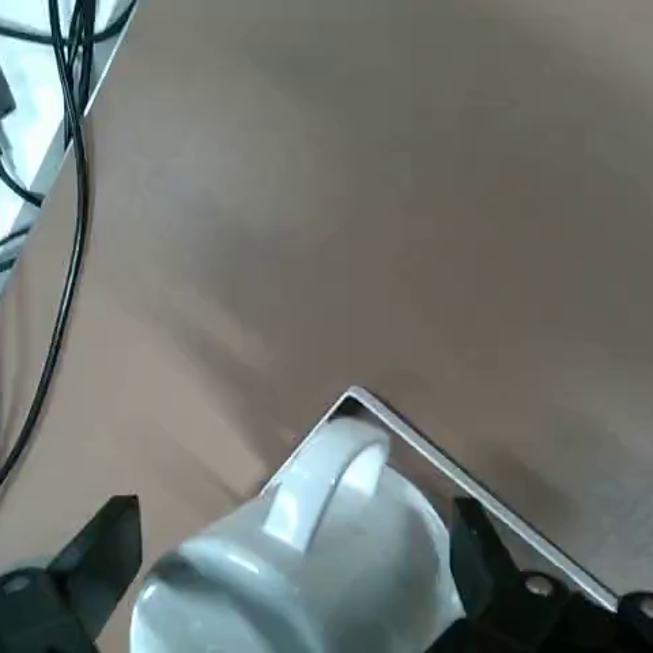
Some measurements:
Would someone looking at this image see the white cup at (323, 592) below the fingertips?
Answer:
Yes.
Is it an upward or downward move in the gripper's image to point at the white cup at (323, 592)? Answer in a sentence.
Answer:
Nudge it down.
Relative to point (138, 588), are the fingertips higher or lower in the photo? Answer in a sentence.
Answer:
The fingertips are higher in the photo.
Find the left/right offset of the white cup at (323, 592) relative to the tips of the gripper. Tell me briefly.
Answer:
About 0.8 centimeters right.
